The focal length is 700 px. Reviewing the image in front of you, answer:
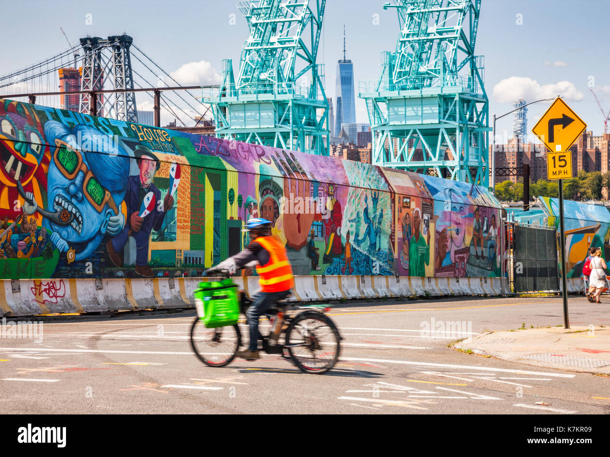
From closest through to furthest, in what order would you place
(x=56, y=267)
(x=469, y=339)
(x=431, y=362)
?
(x=431, y=362), (x=469, y=339), (x=56, y=267)

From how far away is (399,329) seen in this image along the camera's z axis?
14.7m

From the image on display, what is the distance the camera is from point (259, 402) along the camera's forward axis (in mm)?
6808

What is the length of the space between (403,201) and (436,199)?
308cm

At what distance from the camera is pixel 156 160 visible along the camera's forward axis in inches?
804

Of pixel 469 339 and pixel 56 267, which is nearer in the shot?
pixel 469 339

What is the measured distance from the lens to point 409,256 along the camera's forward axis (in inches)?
1239

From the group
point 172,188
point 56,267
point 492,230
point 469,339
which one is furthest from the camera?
point 492,230

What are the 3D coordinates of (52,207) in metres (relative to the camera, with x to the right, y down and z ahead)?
(-6.38, -0.53, 17.54)

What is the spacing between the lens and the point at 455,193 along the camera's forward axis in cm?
3532

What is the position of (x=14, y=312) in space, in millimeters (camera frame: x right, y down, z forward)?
(-6304, 1830, 15060)

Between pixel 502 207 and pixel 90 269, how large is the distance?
2802cm

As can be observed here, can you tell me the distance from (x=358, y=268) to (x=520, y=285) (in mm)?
9642

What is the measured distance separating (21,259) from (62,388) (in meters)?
10.3

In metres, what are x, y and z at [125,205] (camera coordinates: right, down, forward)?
(-5.03, -0.65, 19.44)

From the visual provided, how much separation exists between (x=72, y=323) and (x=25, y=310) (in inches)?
50.2

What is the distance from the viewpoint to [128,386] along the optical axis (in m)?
7.46

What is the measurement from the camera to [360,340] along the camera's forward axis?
12485mm

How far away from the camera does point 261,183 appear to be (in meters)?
24.2

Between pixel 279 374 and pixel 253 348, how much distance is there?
45 cm

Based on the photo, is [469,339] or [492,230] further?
[492,230]
